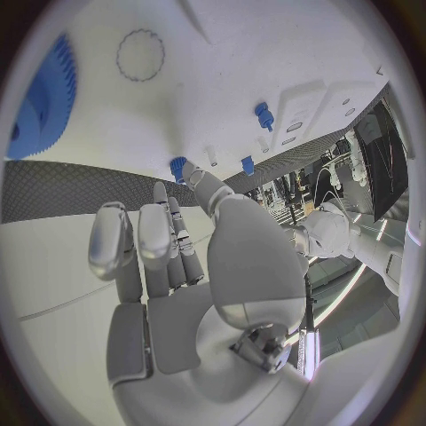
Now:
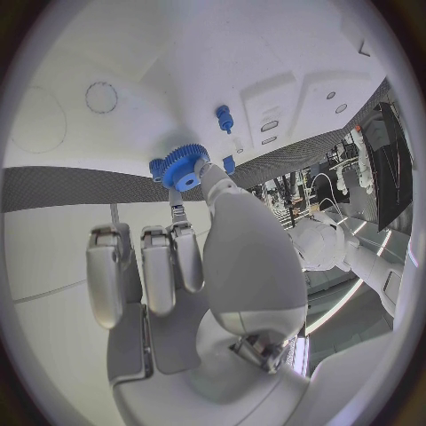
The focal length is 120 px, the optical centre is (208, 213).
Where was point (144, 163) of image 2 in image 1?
[165, 162]
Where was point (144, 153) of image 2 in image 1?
[170, 149]
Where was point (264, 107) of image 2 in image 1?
[296, 109]
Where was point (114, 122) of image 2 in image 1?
[146, 100]
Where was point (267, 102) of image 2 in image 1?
[300, 105]
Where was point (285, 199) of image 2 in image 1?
[285, 198]
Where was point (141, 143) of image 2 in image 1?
[170, 135]
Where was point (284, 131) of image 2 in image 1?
[302, 132]
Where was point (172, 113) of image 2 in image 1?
[217, 102]
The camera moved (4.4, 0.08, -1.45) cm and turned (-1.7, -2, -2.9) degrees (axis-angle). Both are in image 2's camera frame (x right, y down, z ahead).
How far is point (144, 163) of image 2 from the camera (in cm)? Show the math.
In image 1: (165, 162)
Lens distortion: too large to triangulate
Depth by eye ≈ 14.4 cm
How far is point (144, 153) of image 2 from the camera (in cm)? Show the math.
In image 1: (170, 149)
Lens distortion: too large to triangulate
Depth by eye ≈ 12.5 cm
